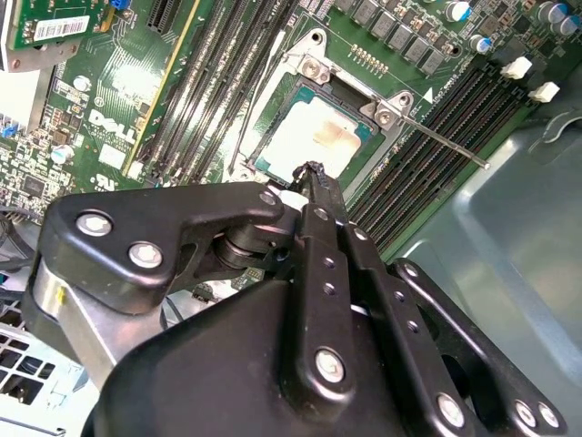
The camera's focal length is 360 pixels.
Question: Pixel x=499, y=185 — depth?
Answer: approx. 200 millimeters

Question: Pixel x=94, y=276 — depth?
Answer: approx. 68 millimeters

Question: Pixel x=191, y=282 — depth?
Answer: approx. 106 millimeters

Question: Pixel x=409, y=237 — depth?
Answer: approx. 237 millimeters

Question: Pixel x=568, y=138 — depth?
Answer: approx. 173 millimeters

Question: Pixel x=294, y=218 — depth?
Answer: approx. 127 millimeters

